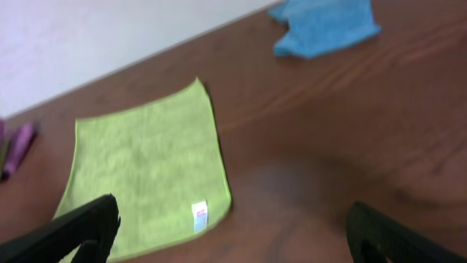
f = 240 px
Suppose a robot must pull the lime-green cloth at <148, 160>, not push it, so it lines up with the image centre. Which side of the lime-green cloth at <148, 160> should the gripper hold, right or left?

Right.

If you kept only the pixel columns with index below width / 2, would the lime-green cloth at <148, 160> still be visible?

Yes.

